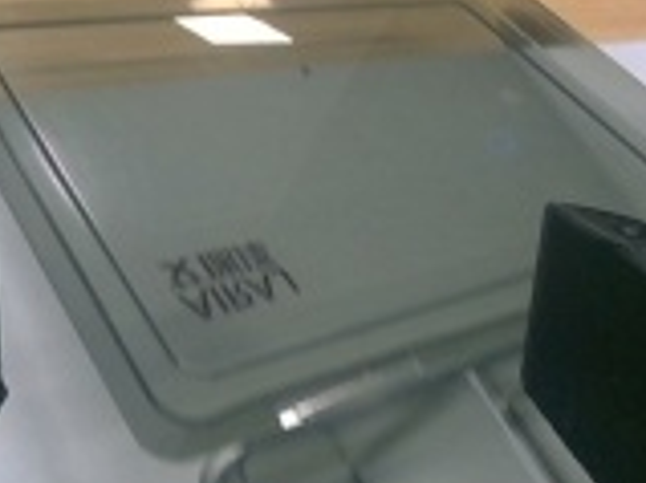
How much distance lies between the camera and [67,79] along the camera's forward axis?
0.702 feet

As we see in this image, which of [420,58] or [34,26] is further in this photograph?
[420,58]

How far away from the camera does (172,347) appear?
178mm

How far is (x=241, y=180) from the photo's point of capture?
21.8 cm

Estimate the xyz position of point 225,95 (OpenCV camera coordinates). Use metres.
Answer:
(-0.027, -0.039, 0.235)

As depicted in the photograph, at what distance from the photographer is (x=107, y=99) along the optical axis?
0.21 meters

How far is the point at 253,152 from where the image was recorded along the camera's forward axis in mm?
226

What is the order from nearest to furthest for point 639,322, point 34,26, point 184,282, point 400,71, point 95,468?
point 639,322, point 95,468, point 184,282, point 34,26, point 400,71

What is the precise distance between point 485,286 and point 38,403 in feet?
0.40

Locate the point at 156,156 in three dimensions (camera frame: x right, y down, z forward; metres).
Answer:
(-0.041, -0.021, 0.210)

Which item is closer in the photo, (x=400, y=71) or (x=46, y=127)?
(x=46, y=127)

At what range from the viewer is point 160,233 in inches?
7.73

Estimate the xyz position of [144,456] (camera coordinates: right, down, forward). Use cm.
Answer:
(-3.4, 4.1, 16.3)

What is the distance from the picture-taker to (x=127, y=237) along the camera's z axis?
19.1 centimetres

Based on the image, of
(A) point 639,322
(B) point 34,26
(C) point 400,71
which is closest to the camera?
(A) point 639,322

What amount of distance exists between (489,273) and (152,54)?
106 millimetres

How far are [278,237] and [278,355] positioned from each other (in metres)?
0.03

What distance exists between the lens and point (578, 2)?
410mm

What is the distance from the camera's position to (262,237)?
0.21 meters

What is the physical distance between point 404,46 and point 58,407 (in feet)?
0.57

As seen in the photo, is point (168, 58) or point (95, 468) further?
point (168, 58)

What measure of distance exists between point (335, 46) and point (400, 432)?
0.14 metres

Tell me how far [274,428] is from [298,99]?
0.340 feet
